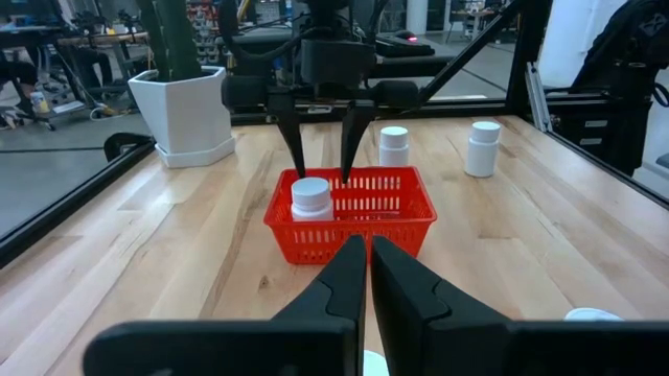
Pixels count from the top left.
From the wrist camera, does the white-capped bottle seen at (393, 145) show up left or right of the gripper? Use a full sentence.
To grasp the white-capped bottle seen at (393, 145), the jaws have to slide right.

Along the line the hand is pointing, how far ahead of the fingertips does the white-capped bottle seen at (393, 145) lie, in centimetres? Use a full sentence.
Only counting the approach direction, the white-capped bottle seen at (393, 145) is forward of the fingertip plane by 35.0 centimetres.

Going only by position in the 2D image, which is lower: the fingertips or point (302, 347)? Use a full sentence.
Point (302, 347) is lower in the 2D image.

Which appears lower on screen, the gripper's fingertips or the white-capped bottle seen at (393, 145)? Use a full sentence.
The gripper's fingertips are lower in the picture.

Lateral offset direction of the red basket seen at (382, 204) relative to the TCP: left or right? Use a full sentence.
For alignment with the red basket seen at (382, 204), the direction of travel is right.

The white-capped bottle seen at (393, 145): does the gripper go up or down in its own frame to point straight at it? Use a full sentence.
For pointing at the white-capped bottle seen at (393, 145), the required vertical shift in the gripper frame is down.

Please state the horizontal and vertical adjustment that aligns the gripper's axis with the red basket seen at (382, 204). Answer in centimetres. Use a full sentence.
The in-plane displacement from the gripper axis to the red basket seen at (382, 204) amounts to 4.1 centimetres right and 9.5 centimetres down.

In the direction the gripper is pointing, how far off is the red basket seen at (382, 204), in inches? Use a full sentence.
The axial distance from the jaws to the red basket seen at (382, 204) is 10.8 inches.

